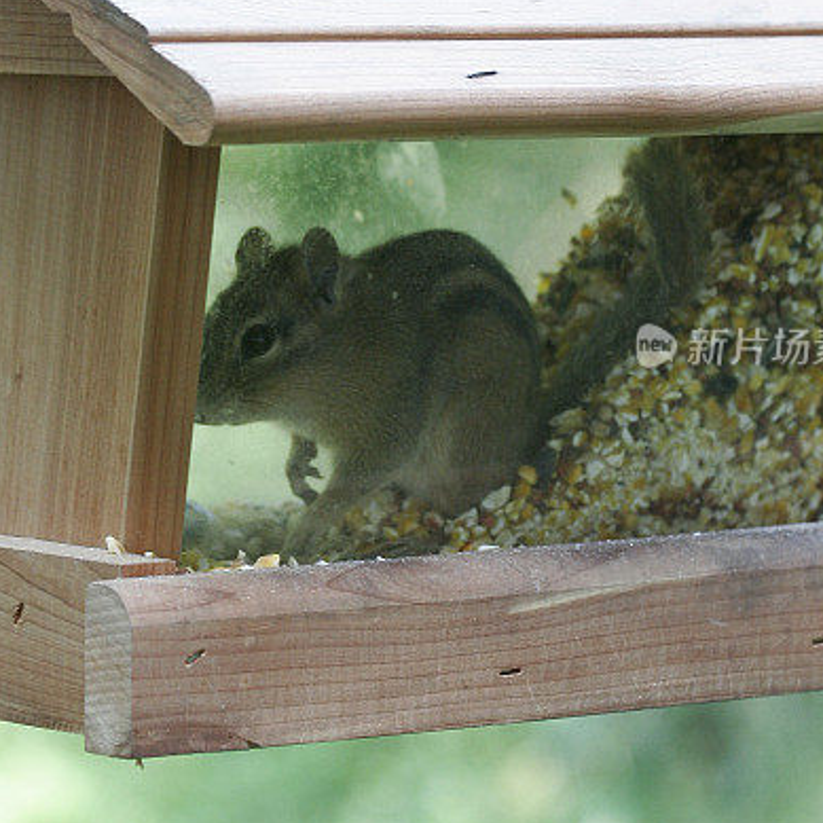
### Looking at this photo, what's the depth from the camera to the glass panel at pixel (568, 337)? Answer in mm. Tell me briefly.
Close to 1001 mm.

